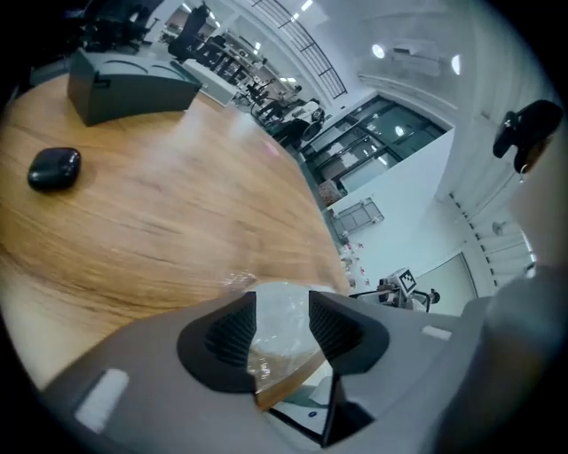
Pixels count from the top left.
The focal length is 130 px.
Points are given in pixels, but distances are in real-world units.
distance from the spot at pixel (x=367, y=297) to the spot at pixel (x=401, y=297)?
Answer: 11.4 centimeters
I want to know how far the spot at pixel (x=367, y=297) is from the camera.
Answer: 28.8 centimeters
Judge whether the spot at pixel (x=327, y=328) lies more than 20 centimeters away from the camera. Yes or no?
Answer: No
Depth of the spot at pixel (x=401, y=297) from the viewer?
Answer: 27.7 centimeters
